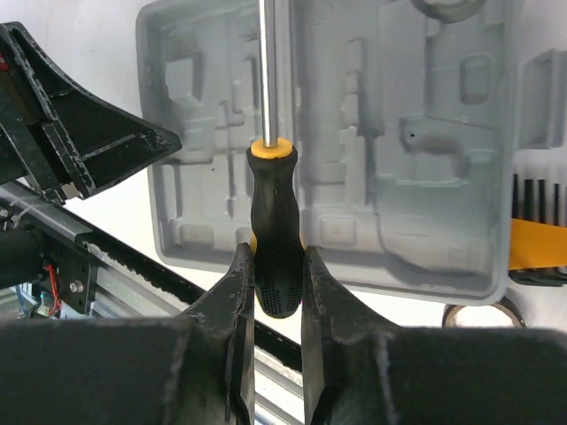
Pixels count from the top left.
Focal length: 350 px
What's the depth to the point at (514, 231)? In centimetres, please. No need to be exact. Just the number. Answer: 18
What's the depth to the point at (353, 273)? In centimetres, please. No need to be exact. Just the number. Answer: 21
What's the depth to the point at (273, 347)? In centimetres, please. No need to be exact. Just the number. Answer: 28
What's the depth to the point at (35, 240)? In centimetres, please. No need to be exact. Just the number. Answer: 38
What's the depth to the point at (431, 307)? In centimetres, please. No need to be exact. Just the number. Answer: 21
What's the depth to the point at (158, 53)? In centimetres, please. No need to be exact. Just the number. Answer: 27
